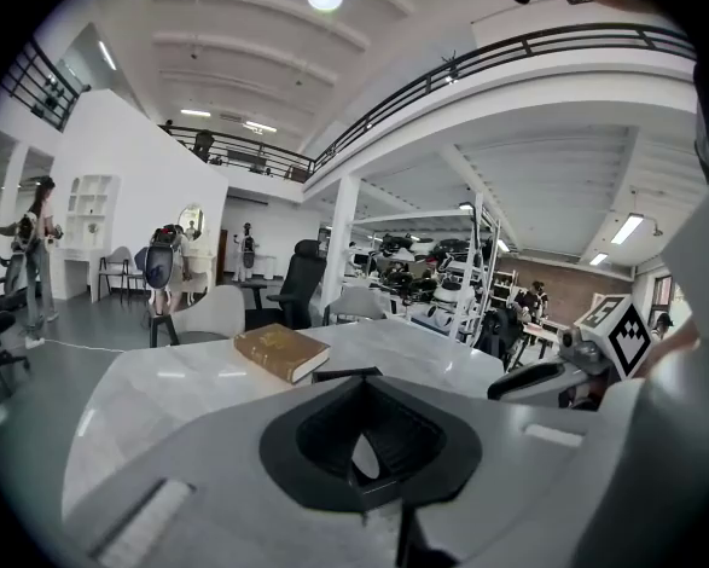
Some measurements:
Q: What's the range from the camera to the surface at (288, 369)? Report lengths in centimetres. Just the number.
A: 37
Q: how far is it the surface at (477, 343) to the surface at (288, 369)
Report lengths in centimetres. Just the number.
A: 238
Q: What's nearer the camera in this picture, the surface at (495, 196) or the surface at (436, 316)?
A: surface at (436, 316)
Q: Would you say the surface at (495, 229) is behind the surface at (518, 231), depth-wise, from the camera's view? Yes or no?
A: no
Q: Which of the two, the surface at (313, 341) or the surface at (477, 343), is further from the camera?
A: surface at (477, 343)
